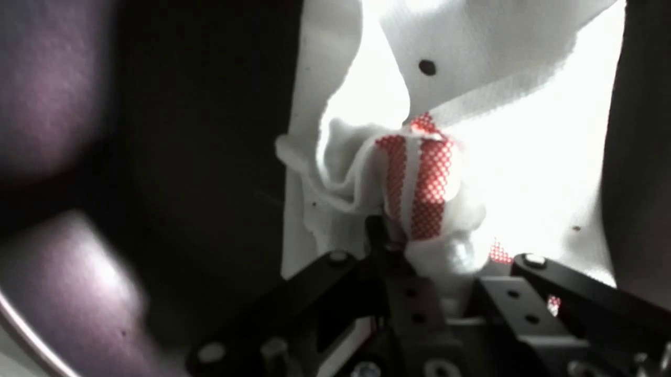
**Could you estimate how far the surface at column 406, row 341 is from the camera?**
roughly 8.1 centimeters

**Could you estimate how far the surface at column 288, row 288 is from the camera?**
roughly 10.6 centimeters

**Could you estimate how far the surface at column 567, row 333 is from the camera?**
roughly 8.5 centimeters

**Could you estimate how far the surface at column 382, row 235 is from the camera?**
roughly 13.9 centimeters

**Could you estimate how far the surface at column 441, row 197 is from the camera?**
roughly 12.2 centimeters

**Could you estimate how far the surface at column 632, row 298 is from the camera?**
roughly 10.6 centimeters

